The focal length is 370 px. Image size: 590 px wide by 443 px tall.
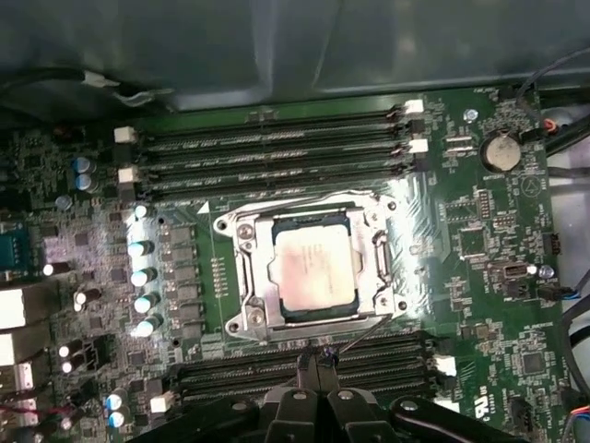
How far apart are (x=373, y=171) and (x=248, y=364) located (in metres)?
0.126

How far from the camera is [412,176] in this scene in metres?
0.207

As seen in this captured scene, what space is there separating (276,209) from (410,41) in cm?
10.1

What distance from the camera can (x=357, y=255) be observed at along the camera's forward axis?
0.654 ft

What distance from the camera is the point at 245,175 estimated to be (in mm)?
200

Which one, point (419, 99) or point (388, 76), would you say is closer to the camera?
point (388, 76)

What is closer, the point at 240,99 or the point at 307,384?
the point at 307,384

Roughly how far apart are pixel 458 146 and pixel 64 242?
225 mm

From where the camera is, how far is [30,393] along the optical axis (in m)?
0.181

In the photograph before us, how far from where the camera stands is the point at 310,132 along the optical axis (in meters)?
0.202

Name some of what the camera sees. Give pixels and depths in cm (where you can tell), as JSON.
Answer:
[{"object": "metal load plate", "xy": [254, 294], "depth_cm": 19.8}, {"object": "cpu", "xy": [313, 267], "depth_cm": 19.6}, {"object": "thin wire lever", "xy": [364, 334]}]

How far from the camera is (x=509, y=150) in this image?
0.674ft

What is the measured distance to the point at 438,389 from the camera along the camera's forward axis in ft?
0.638

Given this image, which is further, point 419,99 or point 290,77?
point 419,99

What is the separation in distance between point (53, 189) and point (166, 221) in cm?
6.2

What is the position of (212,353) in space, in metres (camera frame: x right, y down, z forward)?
(-0.045, 0.070, 0.200)

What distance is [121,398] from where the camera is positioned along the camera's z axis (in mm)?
189

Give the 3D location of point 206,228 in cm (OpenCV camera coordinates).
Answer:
(-4.8, 0.1, 20.0)
